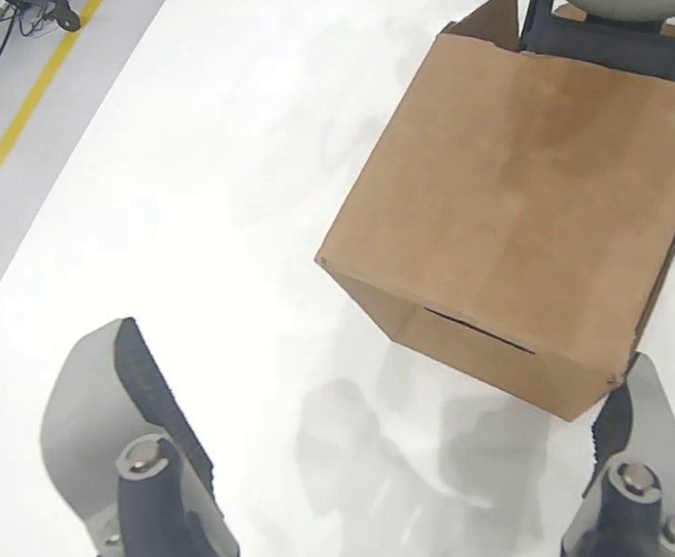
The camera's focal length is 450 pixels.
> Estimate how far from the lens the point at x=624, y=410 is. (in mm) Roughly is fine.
About 89 millimetres.
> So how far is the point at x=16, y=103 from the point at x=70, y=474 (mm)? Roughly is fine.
roughly 2095 millimetres
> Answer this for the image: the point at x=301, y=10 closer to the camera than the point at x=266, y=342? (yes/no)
No.
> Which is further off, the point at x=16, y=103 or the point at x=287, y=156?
The point at x=16, y=103 is more distant.
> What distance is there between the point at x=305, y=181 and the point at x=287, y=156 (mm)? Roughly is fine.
My estimate is 21 millimetres.
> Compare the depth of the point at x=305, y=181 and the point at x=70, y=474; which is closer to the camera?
The point at x=70, y=474 is closer.
